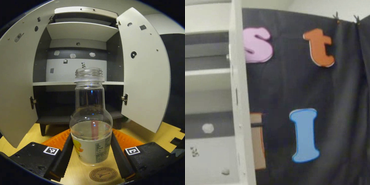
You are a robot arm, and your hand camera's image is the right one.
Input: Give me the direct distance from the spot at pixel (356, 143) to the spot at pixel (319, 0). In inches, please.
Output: Around 72.9 inches, point to point.
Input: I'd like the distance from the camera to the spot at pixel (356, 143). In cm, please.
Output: Somewhere near 107.4 centimeters.
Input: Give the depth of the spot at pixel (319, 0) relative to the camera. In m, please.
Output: That's 2.061 meters.
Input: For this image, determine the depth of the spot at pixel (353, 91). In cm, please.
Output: I'd say 112.6 centimeters.
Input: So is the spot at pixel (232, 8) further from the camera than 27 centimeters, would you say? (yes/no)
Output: Yes
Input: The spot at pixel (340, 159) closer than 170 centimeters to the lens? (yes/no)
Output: Yes
